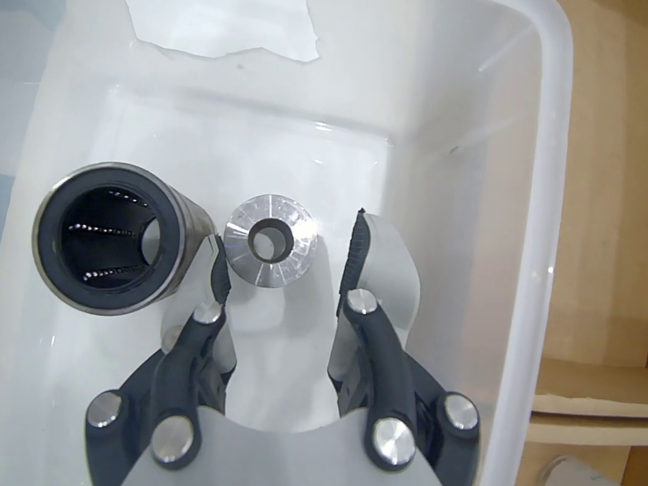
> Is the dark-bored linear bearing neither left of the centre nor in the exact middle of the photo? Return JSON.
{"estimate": "no"}
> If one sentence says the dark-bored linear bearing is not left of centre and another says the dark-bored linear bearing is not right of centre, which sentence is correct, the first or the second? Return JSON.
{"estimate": "the second"}
